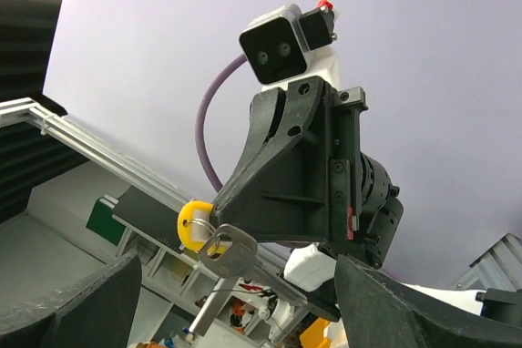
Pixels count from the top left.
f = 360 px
In the frame, are the jaws right or left of the yellow cap near 193,223?
[A] left
[B] right
[B]
Hey, the place where the yellow cap near 193,223 is: how would the silver key near 226,258 have to move to get there, in the camera's left/right, up/down and forward/back?
1.4cm to the left, then 1.5cm up, then 0.0cm back
